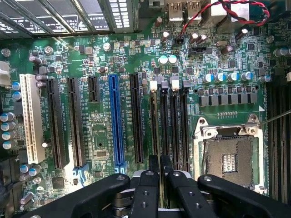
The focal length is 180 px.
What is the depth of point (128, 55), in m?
0.184
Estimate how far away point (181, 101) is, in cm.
18.4
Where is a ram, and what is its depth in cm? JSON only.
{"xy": [156, 132], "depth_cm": 18.5}
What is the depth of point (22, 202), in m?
0.176
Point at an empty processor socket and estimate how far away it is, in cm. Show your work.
Location: (229, 157)
Opposite edges: (206, 160), (251, 161)
Span in the image = sqrt((251 - 206)^2 + (161 - 160)^2) = 45 px
Physical span: about 5.0 cm
Distance from the camera = focal length * physical span / span in the image = 180 * 5.0 / 45 = 20.0 cm
